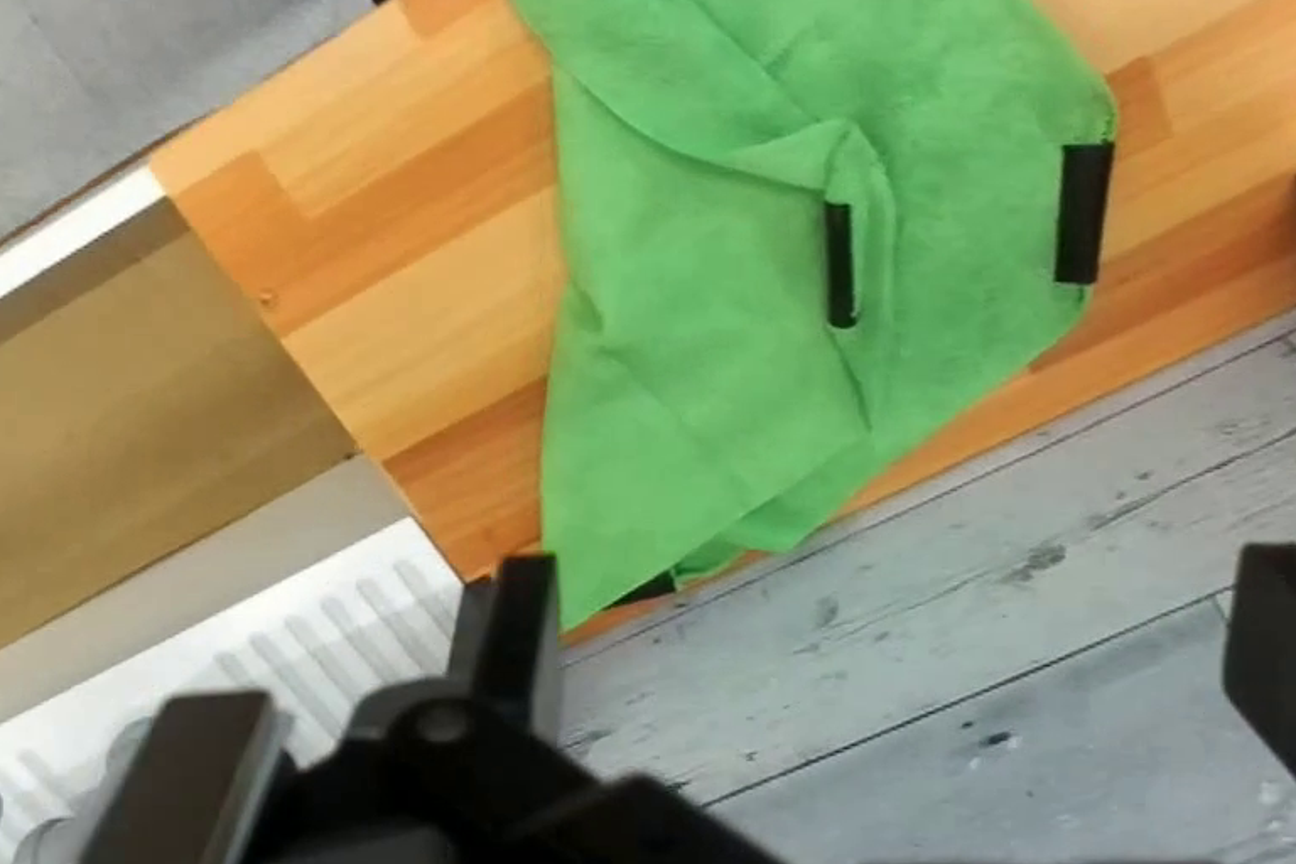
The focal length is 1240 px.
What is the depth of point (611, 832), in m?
0.09
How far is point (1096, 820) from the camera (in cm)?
33.0
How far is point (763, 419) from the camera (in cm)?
46.6
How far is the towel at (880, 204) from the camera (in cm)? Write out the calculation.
Physical span ≈ 19.0 cm
Opposite edges: (562, 238), (1109, 180)
Apparent span = √((1109 − 562)² + (238 − 180)²) = 550 px
Distance = focal length × physical span / apparent span = 1240 × 19.0 / 550 = 42.8 cm
